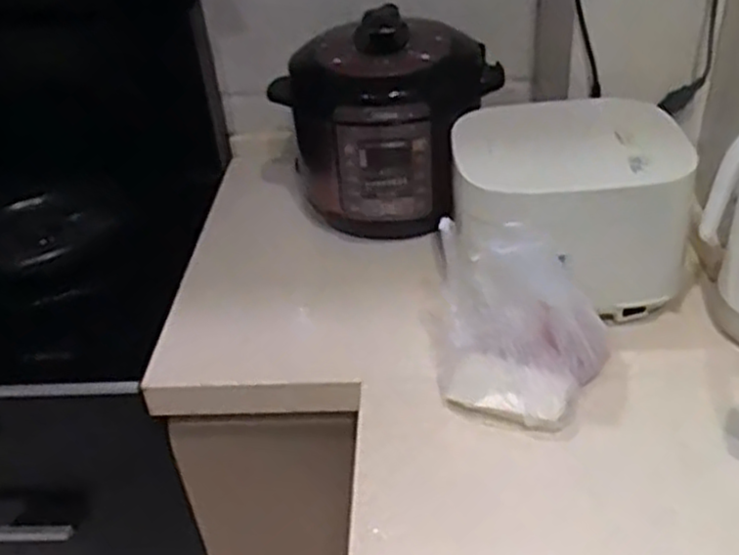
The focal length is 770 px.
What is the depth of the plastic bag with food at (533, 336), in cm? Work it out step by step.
Edge pixels: (525, 234), (526, 426)
Actual span: about 20.2 cm
Span in the image = sqrt((526 - 525)^2 + (426 - 234)^2) = 192 px
Distance = focal length * actual span / span in the image = 770 * 20.2 / 192 = 81.0 cm
